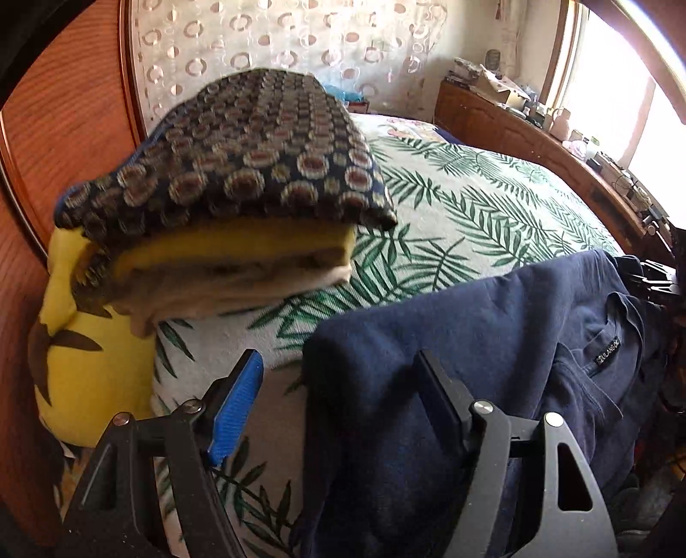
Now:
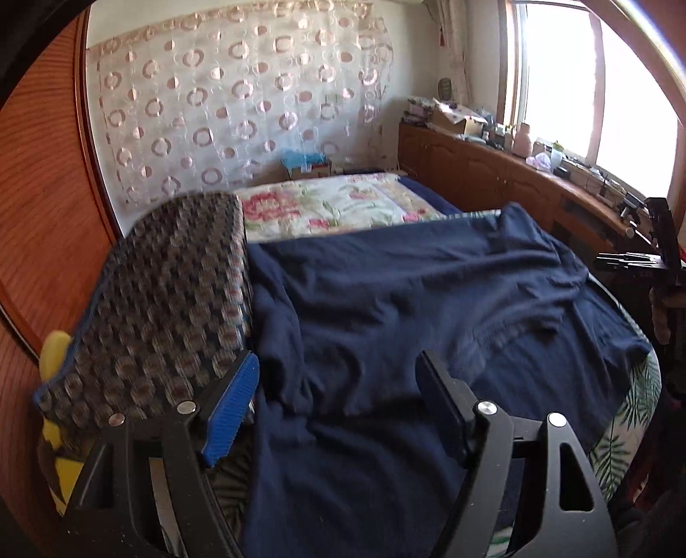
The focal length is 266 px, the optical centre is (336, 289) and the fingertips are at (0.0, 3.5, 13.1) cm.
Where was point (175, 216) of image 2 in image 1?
[259, 80]
